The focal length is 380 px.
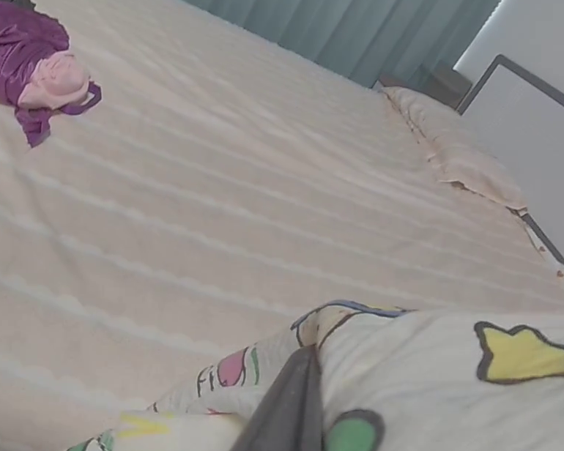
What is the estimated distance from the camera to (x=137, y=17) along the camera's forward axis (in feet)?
3.10

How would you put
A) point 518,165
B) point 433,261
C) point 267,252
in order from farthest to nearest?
point 518,165 > point 433,261 > point 267,252

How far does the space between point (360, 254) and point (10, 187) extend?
1.673 feet

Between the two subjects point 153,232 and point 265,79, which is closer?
point 153,232

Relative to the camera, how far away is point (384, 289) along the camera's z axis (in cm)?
57.9

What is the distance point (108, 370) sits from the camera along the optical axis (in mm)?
329

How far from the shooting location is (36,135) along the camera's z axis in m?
0.47

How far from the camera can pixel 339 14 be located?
163.2cm

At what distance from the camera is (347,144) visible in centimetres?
95.2

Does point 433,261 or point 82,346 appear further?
point 433,261

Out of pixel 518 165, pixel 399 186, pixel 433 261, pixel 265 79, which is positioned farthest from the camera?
pixel 518 165

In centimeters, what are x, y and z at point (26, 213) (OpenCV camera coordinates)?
(-29.0, -0.4, 39.4)

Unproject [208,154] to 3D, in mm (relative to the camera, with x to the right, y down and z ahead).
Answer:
(-128, -118, 642)

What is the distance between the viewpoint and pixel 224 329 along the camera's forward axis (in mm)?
412

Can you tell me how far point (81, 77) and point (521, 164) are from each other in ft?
4.70

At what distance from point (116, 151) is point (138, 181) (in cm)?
6.7

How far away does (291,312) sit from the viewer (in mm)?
467

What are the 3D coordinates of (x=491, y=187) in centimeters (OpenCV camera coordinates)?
(70.7, -11.0, 116.4)

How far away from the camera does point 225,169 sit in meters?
0.63

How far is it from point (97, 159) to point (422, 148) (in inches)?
41.09

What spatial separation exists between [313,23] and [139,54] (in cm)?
116.1

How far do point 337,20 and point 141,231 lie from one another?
161.3 centimetres

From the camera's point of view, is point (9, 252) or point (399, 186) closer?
point (9, 252)
